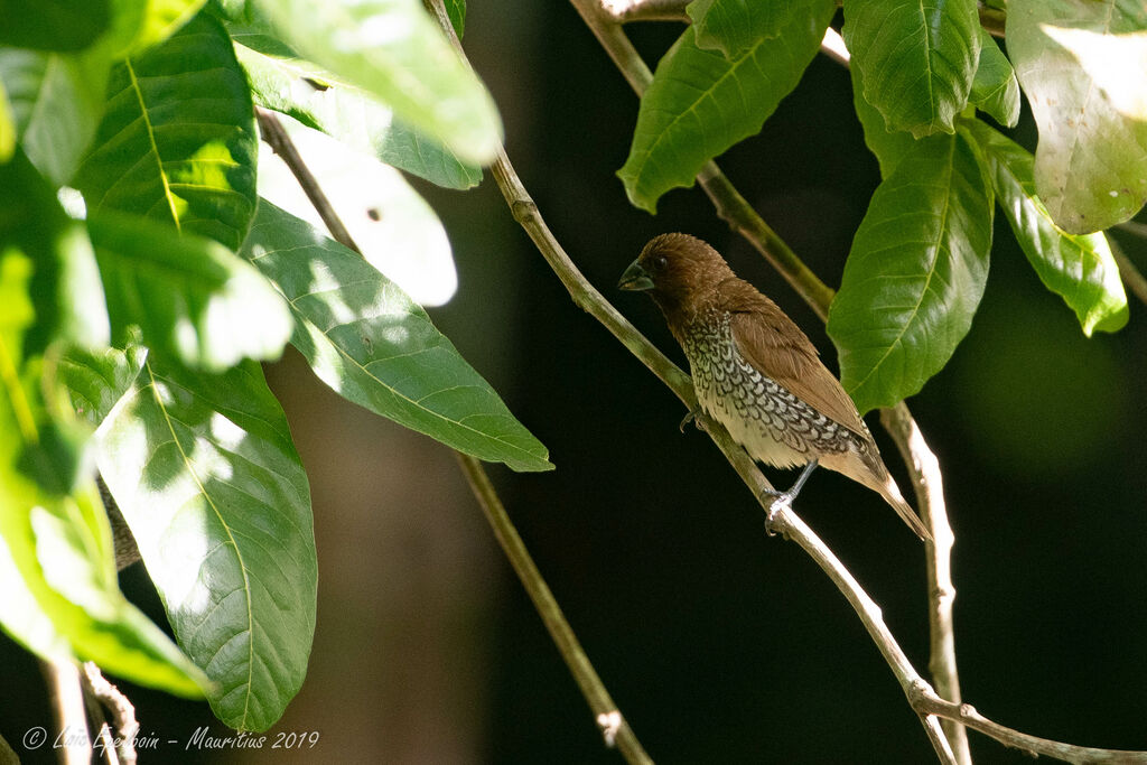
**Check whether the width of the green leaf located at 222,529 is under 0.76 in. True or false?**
False.

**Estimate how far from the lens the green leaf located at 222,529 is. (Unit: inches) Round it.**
Roughly 15 in.

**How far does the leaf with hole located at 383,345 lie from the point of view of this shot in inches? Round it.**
Maybe 15 in.

